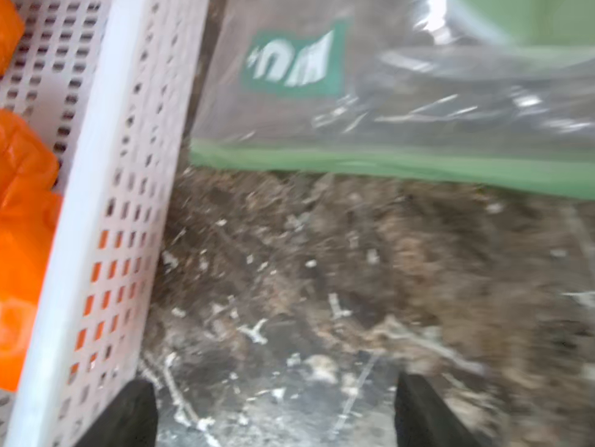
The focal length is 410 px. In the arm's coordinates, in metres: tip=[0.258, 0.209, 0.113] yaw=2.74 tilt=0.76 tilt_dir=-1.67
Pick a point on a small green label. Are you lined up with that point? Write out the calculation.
Small green label: at (290, 66)
Where the gripper would land, going straight down: (336, 341)
Offset right in the image ≈ -0.008 m
Offset up in the image ≈ 0.103 m
Image right, in the arm's axes = (cos(yaw), sin(yaw)) = (cos(2.74), sin(2.74)) = (-0.920, 0.391)
Image up, in the arm's axes = (-sin(yaw), cos(yaw)) = (-0.391, -0.920)
Move = offset right × image right + offset up × image up = -0.008 × (-0.920, 0.391) + 0.103 × (-0.391, -0.920) = (-0.033, -0.098) m
New position = tip + move = (0.258, 0.209) + (-0.033, -0.098) = (0.225, 0.111) m
Length of the move = √((-0.033)² + (-0.098)²) = 0.103 m
Lined up (within 0.02 m)? 0.103 ≥ 0.02, so no
